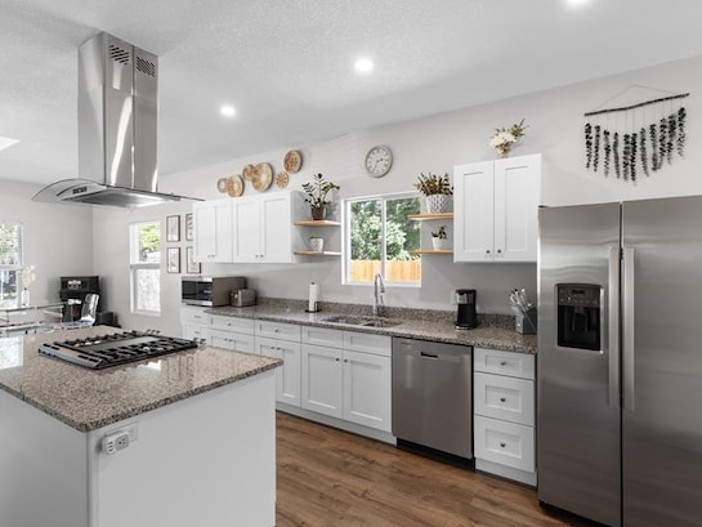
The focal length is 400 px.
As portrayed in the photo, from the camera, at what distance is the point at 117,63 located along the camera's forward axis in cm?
221

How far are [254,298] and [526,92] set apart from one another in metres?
3.38

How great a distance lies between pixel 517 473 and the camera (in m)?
2.54

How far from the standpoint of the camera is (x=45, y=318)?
6.24 meters

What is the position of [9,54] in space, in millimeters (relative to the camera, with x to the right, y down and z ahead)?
(-2019, -1233, 2339)

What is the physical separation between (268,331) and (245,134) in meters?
1.94

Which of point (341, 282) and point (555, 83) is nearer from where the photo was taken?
point (555, 83)

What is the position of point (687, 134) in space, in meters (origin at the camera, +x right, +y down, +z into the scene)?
(2.09, -0.80, 2.47)

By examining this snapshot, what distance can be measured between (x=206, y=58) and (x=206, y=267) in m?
3.24

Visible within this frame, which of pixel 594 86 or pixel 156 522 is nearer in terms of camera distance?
pixel 156 522

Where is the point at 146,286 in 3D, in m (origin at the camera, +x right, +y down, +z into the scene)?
(-3.15, 0.36, 6.11)

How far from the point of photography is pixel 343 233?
4017 mm

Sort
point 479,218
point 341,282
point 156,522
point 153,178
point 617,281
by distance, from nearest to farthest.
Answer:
point 156,522 < point 617,281 < point 153,178 < point 479,218 < point 341,282

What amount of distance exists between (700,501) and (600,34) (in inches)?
94.3

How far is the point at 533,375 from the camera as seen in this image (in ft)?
8.02

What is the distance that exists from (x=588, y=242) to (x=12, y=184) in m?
7.35

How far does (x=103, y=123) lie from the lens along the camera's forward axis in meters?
2.19

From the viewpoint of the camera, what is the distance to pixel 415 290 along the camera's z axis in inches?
140

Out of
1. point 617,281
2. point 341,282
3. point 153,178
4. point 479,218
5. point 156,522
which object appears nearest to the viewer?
point 156,522

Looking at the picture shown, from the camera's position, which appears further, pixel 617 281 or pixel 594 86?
pixel 594 86

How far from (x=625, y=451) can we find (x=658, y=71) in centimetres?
231

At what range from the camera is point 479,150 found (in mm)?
3192

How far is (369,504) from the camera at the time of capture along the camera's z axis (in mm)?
2334
